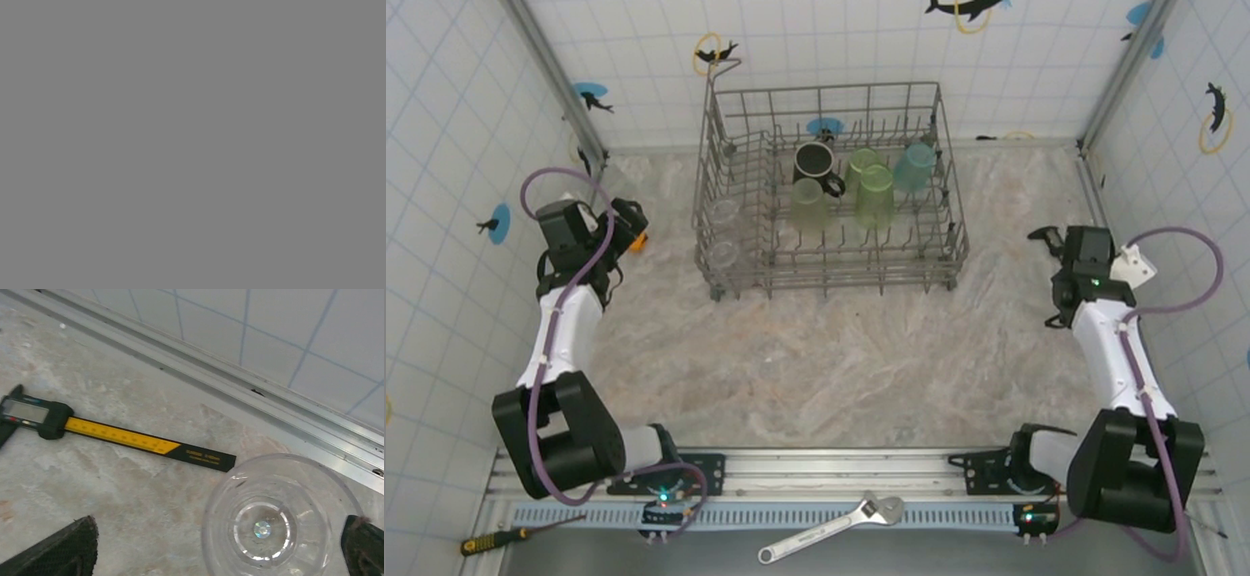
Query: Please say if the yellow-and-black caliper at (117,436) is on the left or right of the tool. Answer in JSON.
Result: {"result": "left"}
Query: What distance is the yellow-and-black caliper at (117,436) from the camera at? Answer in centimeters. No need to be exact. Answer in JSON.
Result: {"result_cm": 24}
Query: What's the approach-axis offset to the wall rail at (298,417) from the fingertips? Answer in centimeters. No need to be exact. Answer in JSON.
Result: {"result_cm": 17}
